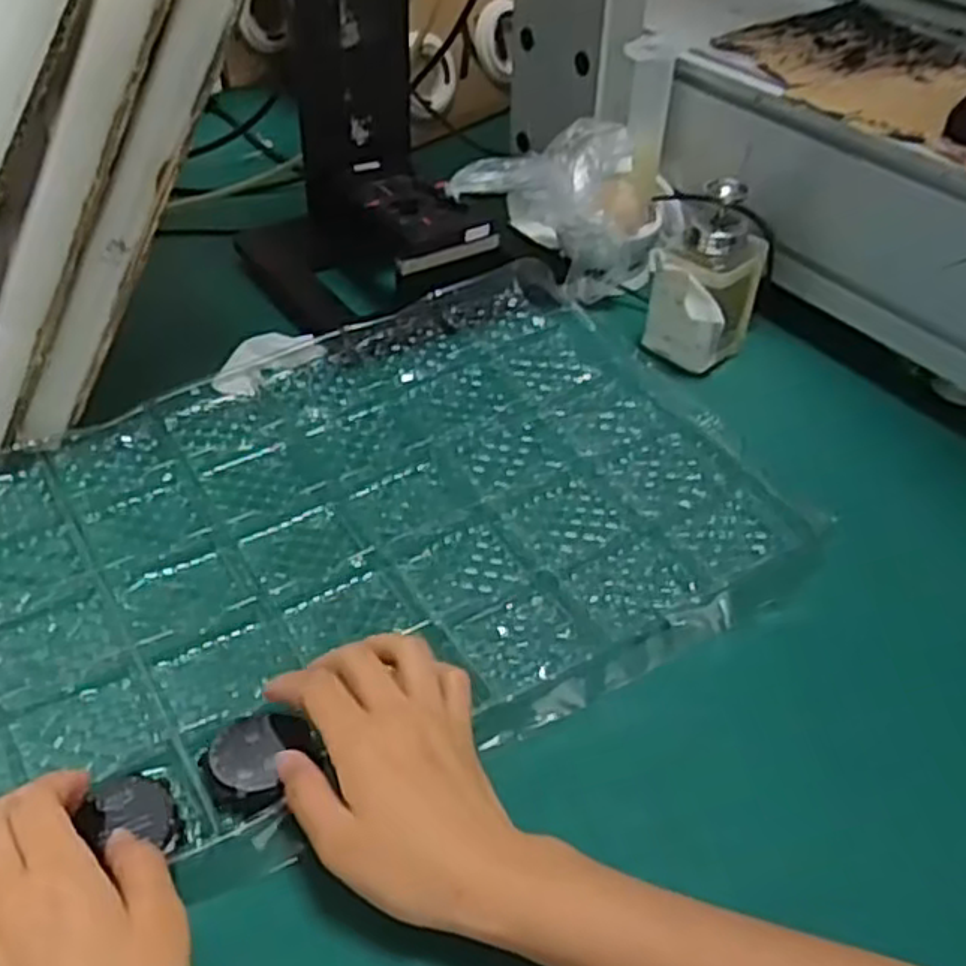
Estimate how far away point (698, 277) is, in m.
0.581
